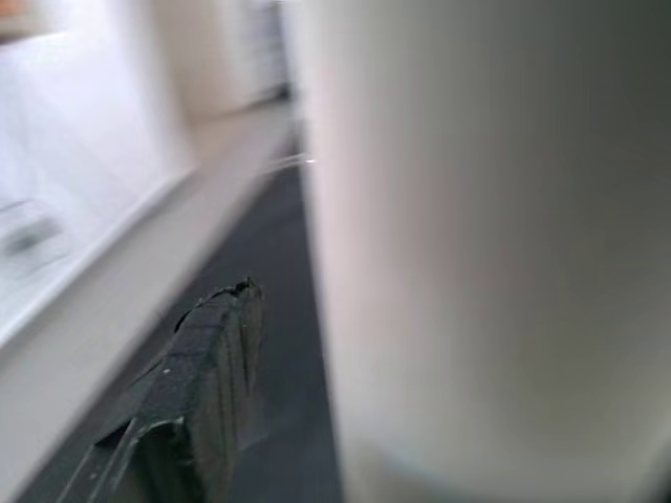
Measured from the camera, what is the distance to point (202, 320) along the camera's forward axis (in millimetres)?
80

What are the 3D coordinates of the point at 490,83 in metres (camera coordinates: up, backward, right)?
(0.022, -0.058, 0.021)

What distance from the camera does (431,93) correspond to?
0.201ft

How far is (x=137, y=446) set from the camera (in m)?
0.06

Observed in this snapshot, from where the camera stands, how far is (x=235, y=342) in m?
0.08

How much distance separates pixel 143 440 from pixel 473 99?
0.07m

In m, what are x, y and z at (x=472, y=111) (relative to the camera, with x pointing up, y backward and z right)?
(0.019, -0.060, 0.019)

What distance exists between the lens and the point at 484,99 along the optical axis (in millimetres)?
59

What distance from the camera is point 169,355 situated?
72 mm

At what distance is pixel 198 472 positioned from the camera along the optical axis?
62 millimetres

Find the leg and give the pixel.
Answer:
(493, 241)

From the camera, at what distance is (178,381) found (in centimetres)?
6.5
